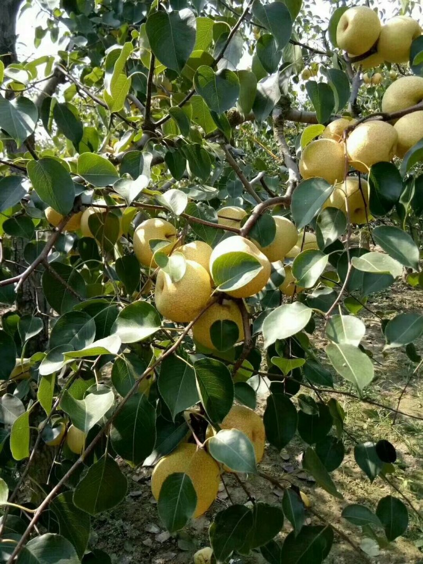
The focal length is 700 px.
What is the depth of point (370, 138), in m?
0.860
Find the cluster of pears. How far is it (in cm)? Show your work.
Location: (202, 270)
Edges: (155, 285), (296, 244)
Size in the image = √((296 - 155)² + (285 - 244)²) = 147 px
Real size ≈ 17.6 cm
Depth = focal length × real size / size in the image = 700 × 17.6 / 147 = 83.8 cm
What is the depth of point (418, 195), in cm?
83.3
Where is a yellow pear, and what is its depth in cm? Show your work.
Location: (193, 470)
Edges: (160, 459), (218, 489)
Size in the image = √((218 - 160)² + (489 - 459)²) = 65 px
Real size ≈ 7.9 cm
Depth = focal length × real size / size in the image = 700 × 7.9 / 65 = 85.1 cm
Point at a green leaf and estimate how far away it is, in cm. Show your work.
Location: (134, 430)
Edges: (129, 462), (139, 394)
Size in the image = √((139 - 129)² + (462 - 394)²) = 69 px
Real size ≈ 7.8 cm
Depth = focal length × real size / size in the image = 700 × 7.8 / 69 = 79.1 cm
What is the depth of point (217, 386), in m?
0.767
